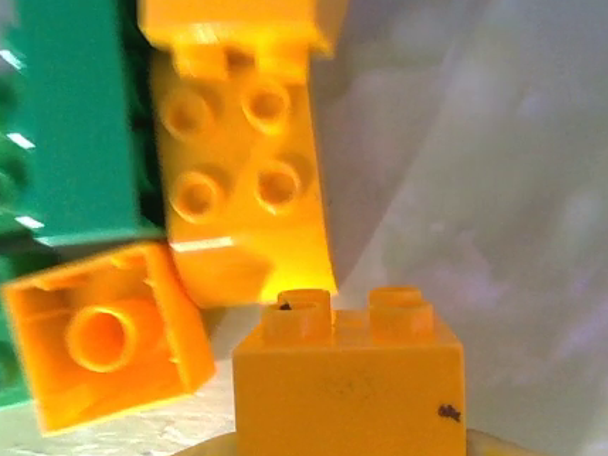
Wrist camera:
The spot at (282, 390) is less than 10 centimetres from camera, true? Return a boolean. True
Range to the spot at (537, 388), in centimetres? About 12.2 centimetres.
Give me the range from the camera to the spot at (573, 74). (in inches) About 4.8 inches.
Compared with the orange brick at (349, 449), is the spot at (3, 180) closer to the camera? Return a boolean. False
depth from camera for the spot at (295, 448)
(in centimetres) About 7.1 centimetres.
